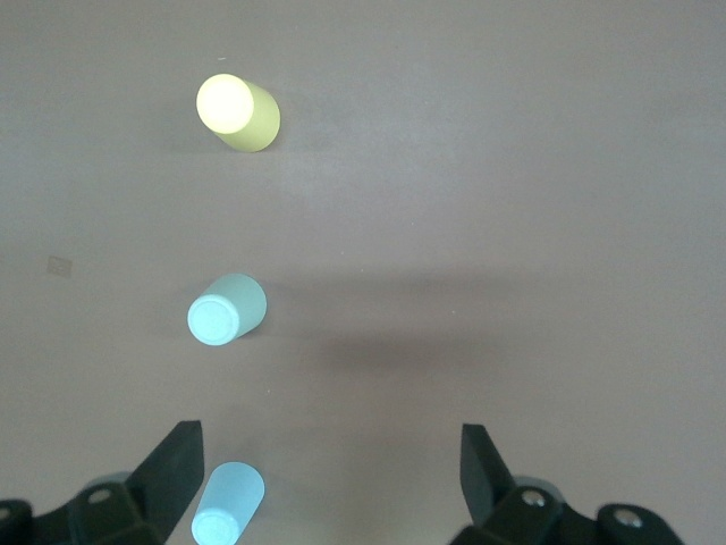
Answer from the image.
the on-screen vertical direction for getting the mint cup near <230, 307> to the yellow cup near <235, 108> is up
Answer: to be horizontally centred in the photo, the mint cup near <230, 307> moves right.
